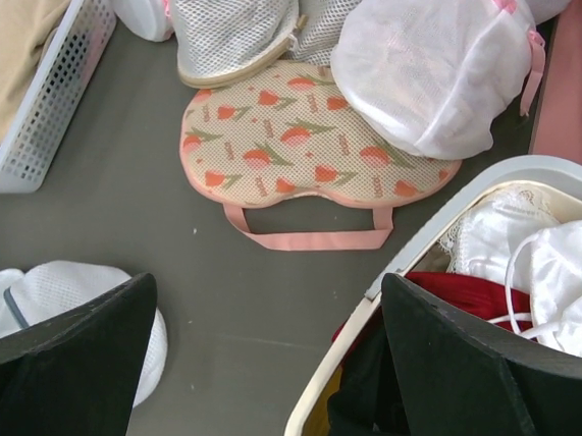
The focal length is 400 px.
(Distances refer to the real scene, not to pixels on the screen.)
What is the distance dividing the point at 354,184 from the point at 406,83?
0.365 feet

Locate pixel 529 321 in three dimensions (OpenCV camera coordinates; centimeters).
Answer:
(14.1, 6.1, 23.7)

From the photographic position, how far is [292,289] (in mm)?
446

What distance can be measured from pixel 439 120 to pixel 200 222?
0.29 meters

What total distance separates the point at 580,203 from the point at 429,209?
189 millimetres

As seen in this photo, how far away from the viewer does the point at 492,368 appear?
75mm

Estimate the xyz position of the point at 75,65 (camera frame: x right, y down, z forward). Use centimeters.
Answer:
(-27.2, -19.2, 49.5)

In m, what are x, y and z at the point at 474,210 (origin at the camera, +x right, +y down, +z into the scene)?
(0.120, -0.005, 0.263)

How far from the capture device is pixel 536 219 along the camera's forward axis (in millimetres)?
263

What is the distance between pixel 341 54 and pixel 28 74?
14.00 inches

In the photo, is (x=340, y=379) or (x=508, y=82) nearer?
(x=340, y=379)

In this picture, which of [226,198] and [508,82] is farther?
[226,198]

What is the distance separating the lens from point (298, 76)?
442 millimetres

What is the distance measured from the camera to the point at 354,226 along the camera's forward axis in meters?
0.45

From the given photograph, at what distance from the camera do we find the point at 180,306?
18.18 inches

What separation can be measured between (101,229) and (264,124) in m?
0.25

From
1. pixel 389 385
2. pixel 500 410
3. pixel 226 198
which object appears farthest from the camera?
pixel 226 198

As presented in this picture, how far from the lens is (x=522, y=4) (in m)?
0.33

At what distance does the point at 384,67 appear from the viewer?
345 millimetres

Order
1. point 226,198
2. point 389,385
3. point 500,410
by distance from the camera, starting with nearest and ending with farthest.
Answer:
point 500,410 → point 389,385 → point 226,198

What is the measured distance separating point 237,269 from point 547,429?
0.41 m

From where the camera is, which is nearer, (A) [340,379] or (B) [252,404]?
(A) [340,379]

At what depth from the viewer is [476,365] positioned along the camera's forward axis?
8.1cm
